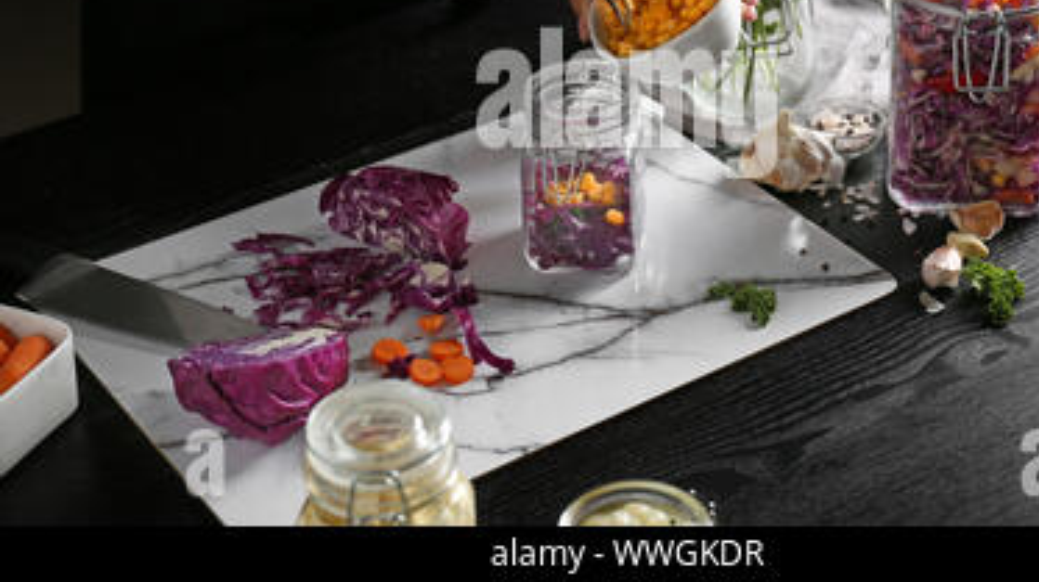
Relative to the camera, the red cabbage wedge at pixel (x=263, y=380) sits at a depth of 1.6 m.
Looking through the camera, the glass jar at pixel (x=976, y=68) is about 1.8 m away.
